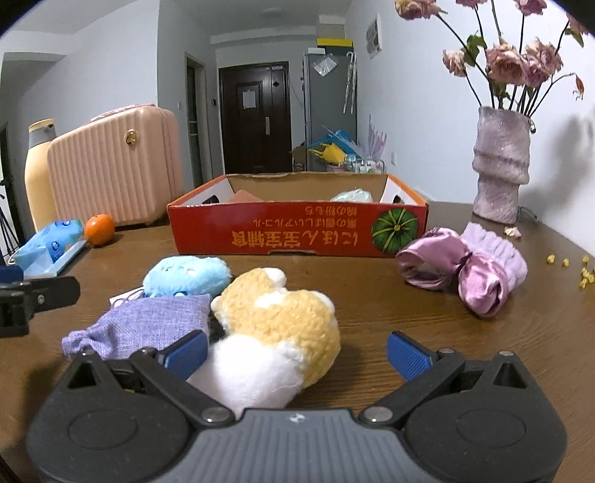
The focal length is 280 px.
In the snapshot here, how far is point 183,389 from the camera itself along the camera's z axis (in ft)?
0.215

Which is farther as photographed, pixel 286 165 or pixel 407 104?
pixel 286 165

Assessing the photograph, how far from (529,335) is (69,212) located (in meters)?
0.788

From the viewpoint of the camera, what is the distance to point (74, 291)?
0.434ft

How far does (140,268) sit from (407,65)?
172.0 centimetres

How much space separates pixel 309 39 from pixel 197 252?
4.874 metres

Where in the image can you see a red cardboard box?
(298,236)

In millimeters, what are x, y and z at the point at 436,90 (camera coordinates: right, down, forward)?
(650, -839, 989)

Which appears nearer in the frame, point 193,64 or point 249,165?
point 193,64

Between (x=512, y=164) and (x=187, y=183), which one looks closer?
(x=512, y=164)

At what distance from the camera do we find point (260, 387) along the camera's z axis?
0.129m

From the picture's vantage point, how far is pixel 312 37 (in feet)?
11.147

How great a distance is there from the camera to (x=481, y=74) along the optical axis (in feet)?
2.082

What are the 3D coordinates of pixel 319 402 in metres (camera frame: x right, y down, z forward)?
(0.014, 0.085, 0.162)

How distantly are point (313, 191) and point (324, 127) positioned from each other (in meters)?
2.560

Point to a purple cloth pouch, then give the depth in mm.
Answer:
[149, 327], 157 mm

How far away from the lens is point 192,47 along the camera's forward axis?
261.8 cm

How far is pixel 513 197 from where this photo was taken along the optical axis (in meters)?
0.436

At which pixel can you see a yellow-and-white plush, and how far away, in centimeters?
[277,327], 14.6 centimeters

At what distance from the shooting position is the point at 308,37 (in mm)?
3405

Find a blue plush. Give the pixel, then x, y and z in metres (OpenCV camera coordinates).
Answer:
(186, 275), at (-0.101, 0.006, 0.236)
